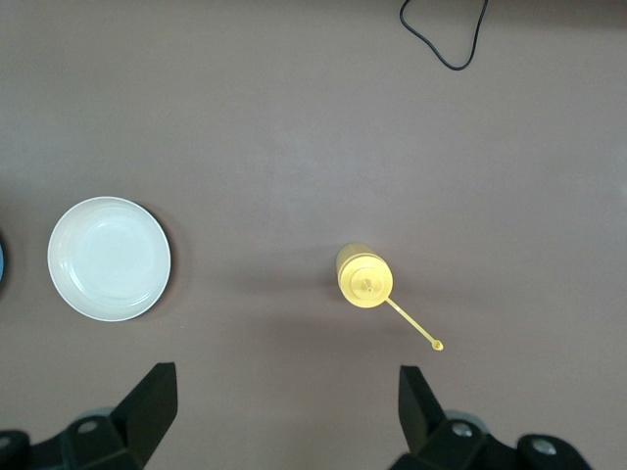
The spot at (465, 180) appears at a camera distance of 590 mm.
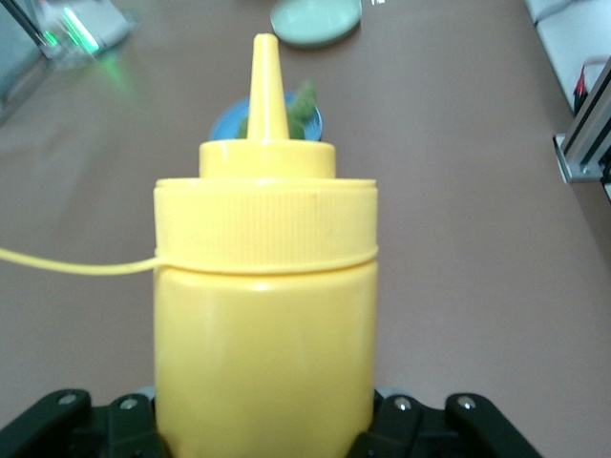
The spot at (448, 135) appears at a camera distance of 588 mm.
